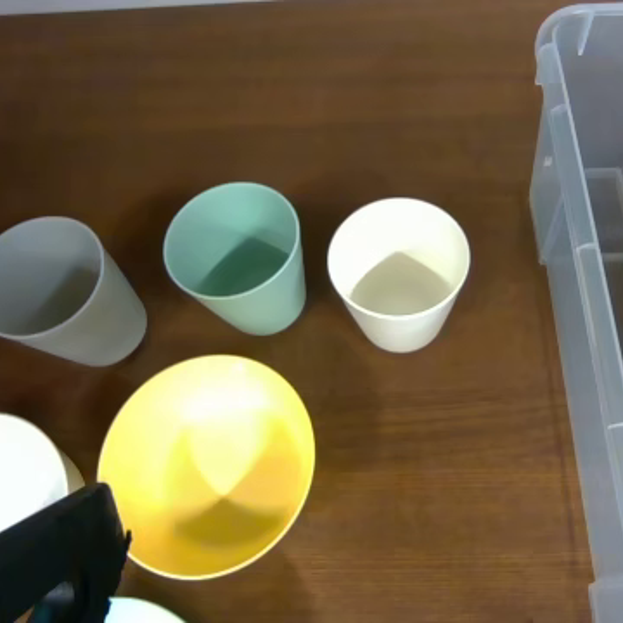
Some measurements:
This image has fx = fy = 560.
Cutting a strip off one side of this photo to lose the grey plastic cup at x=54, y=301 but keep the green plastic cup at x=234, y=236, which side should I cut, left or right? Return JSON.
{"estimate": "left"}
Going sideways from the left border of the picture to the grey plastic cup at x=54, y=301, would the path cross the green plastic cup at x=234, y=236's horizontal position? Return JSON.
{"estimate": "no"}
